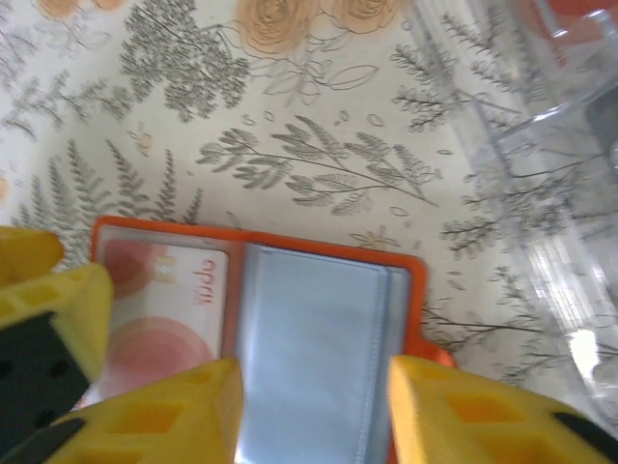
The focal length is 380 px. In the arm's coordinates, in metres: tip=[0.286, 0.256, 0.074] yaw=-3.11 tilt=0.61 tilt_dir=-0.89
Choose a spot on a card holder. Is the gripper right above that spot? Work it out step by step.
Card holder: at (319, 310)
Going straight down, the gripper lands at: (370, 328)
Error right in the image: about -0.020 m
Error up in the image: about 0.007 m
Image right, in the arm's axes = (cos(yaw), sin(yaw)) = (cos(-3.11), sin(-3.11)) = (-1.000, -0.032)
Image up, in the arm's axes = (-sin(yaw), cos(yaw)) = (0.032, -1.000)
Move = error right * image right + error up * image up = -0.020 * (-1.000, -0.032) + 0.007 * (0.032, -1.000) = (0.020, -0.006) m
New position = tip + move = (0.286, 0.256) + (0.020, -0.006) = (0.306, 0.250) m
Length of the move = sqrt(0.020^2 + (-0.006)^2) = 0.021 m
Lined up (within 0.02 m)? 0.021 >= 0.02, so no
